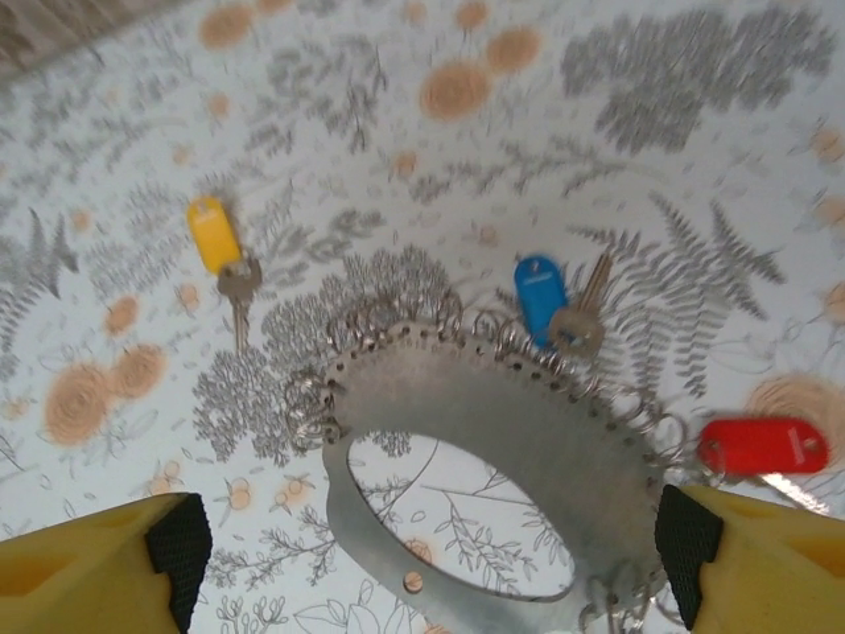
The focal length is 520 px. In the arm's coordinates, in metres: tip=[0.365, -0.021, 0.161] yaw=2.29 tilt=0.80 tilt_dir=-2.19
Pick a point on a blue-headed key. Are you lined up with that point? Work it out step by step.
Blue-headed key: at (539, 297)
Spot straight below the gripper: (507, 501)
Gap right in the image ≈ 0.023 m
Gap up in the image ≈ 0.092 m
Image right, in the arm's axes = (cos(yaw), sin(yaw)) = (cos(2.29), sin(2.29)) = (-0.659, 0.752)
Image up, in the arm's axes = (-sin(yaw), cos(yaw)) = (-0.752, -0.659)
Move = gap right × image right + gap up × image up = 0.023 × (-0.659, 0.752) + 0.092 × (-0.752, -0.659) = (-0.084, -0.043) m
Goal = tip + move = (0.365, -0.021) + (-0.084, -0.043) = (0.281, -0.064) m
Distance to move = √((-0.084)² + (-0.043)²) = 0.094 m
Lined up (within 0.02 m)? 0.094 ≥ 0.02, so no
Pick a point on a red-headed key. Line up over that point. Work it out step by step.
Red-headed key: at (763, 445)
Spot straight below the gripper: (507, 501)
Gap right in the image ≈ 0.103 m
Gap up in the image ≈ 0.019 m
Image right, in the arm's axes = (cos(yaw), sin(yaw)) = (cos(2.29), sin(2.29)) = (-0.659, 0.752)
Image up, in the arm's axes = (-sin(yaw), cos(yaw)) = (-0.752, -0.659)
Move = gap right × image right + gap up × image up = 0.103 × (-0.659, 0.752) + 0.019 × (-0.752, -0.659) = (-0.082, 0.065) m
Goal = tip + move = (0.365, -0.021) + (-0.082, 0.065) = (0.283, 0.044) m
Distance to move = √((-0.082)² + 0.065²) = 0.105 m
Lined up to begin with (within 0.02 m)? 0.105 ≥ 0.02, so no
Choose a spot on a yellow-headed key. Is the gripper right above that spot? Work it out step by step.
Yellow-headed key: at (215, 235)
Spot straight below the gripper: (507, 501)
Gap right in the image ≈ -0.152 m
Gap up in the image ≈ 0.145 m
Image right, in the arm's axes = (cos(yaw), sin(yaw)) = (cos(2.29), sin(2.29)) = (-0.659, 0.752)
Image up, in the arm's axes = (-sin(yaw), cos(yaw)) = (-0.752, -0.659)
Move = gap right × image right + gap up × image up = -0.152 × (-0.659, 0.752) + 0.145 × (-0.752, -0.659) = (-0.009, -0.210) m
Goal = tip + move = (0.365, -0.021) + (-0.009, -0.210) = (0.356, -0.231) m
Distance to move = √((-0.009)² + (-0.210)²) = 0.210 m
Lined up (within 0.02 m)? 0.210 ≥ 0.02, so no
